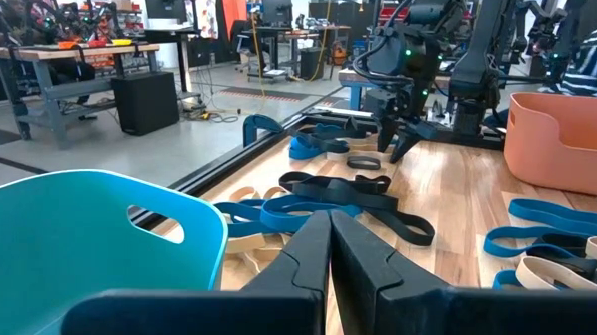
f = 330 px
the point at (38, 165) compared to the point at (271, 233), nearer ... The point at (271, 233)
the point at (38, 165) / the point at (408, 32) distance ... 11 feet
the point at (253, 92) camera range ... 18 feet
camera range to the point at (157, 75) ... 12 feet
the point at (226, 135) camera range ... 12 feet
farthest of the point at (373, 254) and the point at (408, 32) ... The point at (408, 32)
